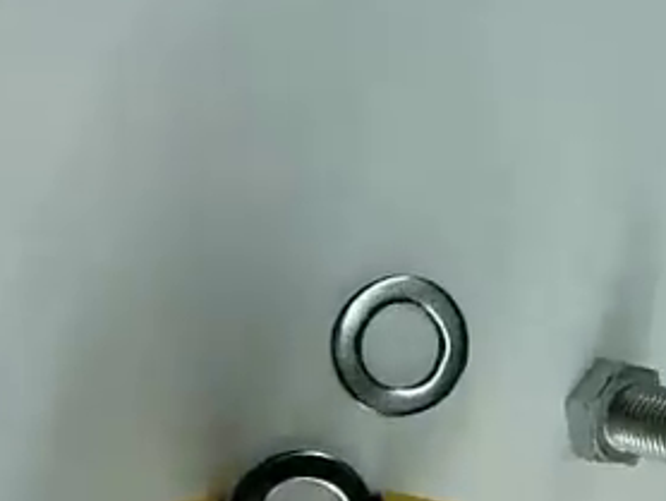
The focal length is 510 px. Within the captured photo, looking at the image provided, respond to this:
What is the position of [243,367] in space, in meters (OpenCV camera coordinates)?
(-0.022, 0.029, 0.121)

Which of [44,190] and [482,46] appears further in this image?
[482,46]

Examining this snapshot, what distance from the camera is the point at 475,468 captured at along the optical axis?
0.125m

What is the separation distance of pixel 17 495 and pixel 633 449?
0.168 metres

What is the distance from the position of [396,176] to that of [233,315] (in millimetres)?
55

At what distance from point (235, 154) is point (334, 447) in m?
0.079

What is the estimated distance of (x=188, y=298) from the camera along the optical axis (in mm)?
122

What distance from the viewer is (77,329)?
0.117 metres

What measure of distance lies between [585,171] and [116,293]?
139 millimetres

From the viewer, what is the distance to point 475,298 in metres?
0.131

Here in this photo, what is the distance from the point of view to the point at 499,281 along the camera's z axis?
13.3 cm

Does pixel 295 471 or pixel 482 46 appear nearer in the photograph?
pixel 295 471

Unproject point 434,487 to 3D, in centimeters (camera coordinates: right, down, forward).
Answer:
(2.9, 6.2, 12.3)

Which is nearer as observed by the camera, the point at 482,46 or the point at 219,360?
the point at 219,360

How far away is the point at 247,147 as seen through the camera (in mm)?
129

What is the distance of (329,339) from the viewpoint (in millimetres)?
124

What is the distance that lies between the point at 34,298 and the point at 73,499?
56 mm

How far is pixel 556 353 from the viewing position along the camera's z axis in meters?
0.132

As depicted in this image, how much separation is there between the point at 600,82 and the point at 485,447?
121mm

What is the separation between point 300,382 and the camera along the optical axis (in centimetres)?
12.2

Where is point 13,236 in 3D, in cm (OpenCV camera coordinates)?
(-8.6, -0.5, 11.8)
